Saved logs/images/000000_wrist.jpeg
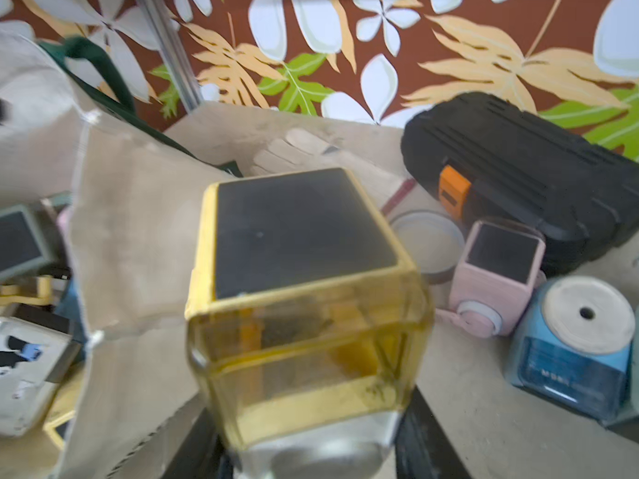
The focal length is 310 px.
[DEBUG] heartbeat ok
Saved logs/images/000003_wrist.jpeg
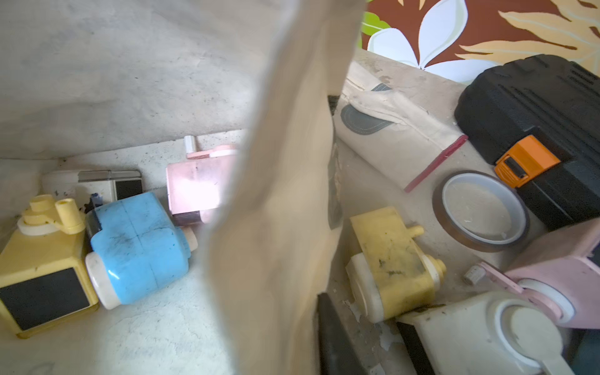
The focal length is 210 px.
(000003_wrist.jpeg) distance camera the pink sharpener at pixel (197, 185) I'd say 8.4 inches.
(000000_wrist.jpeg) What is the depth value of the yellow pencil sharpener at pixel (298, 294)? About 2.2 inches.
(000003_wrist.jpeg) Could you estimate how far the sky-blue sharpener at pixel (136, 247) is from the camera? About 7.0 inches.
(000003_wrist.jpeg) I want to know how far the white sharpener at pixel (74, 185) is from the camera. Roughly 8.5 inches.
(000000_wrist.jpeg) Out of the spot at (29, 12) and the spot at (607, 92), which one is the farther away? The spot at (29, 12), it's more distant.
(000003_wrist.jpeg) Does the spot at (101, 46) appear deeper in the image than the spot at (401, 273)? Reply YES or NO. NO
